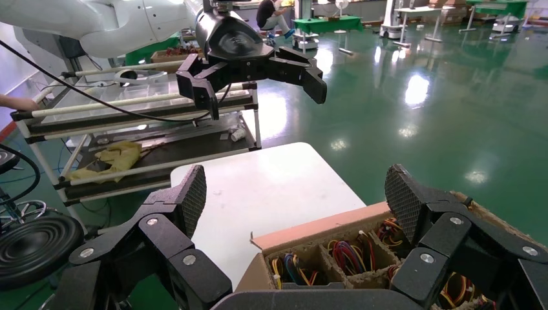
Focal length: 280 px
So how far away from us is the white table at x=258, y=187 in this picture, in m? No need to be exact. around 0.99 metres
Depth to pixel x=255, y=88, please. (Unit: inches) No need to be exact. around 60 inches
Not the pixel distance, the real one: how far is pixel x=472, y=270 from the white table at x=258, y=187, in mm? around 908 millimetres
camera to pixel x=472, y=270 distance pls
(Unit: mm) around 97 millimetres
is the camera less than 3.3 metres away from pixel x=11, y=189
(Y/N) Y
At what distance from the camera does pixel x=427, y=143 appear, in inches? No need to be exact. around 96 inches
